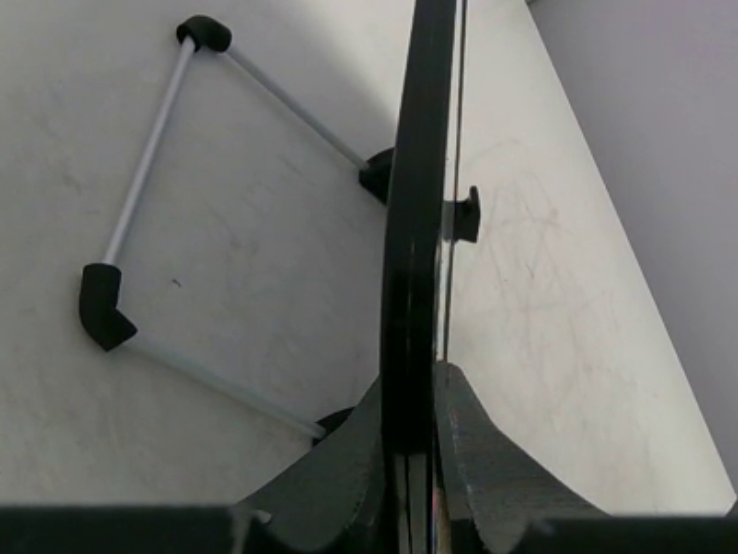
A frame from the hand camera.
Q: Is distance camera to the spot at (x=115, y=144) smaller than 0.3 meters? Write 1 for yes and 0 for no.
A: 1
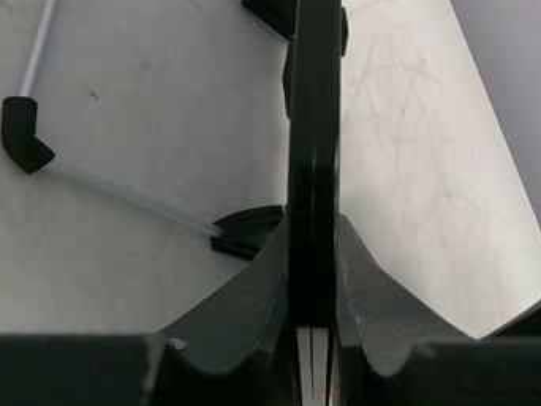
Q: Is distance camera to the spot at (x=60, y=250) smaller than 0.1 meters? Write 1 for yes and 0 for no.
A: 0
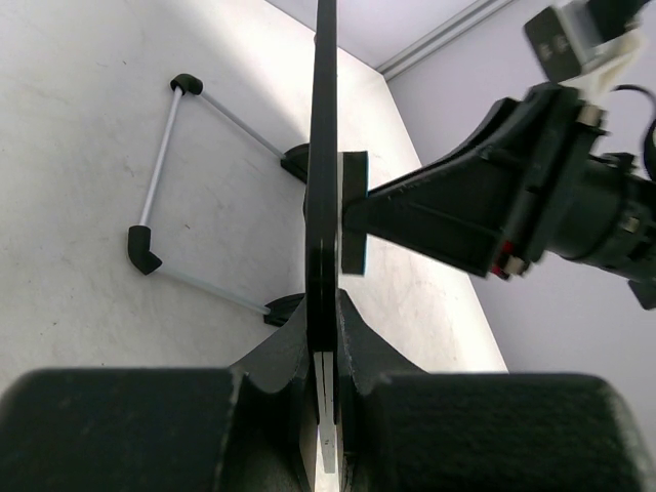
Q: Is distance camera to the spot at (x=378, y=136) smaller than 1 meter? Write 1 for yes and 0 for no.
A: 1
